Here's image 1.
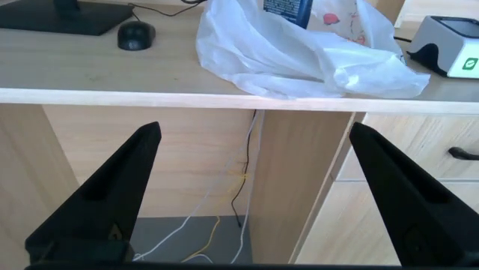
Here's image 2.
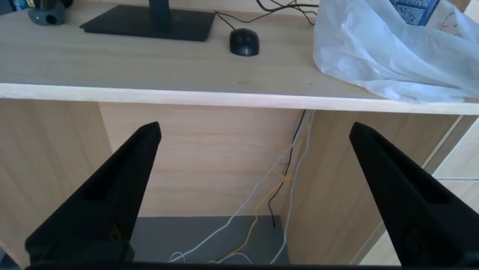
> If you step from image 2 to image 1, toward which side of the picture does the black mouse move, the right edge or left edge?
left edge
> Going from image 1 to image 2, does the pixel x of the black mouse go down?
no
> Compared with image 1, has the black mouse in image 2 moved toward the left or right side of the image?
right
